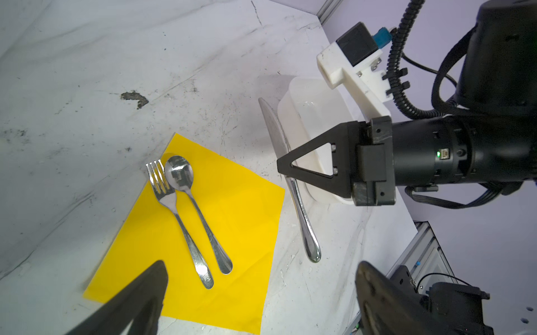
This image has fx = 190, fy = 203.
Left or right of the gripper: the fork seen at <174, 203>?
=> left
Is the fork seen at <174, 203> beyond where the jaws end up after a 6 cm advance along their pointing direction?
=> yes
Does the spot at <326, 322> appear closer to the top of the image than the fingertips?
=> no
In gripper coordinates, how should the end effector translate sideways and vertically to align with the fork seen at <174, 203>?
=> left by 11.5 cm, down by 6.6 cm
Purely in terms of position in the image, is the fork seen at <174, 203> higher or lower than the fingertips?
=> higher
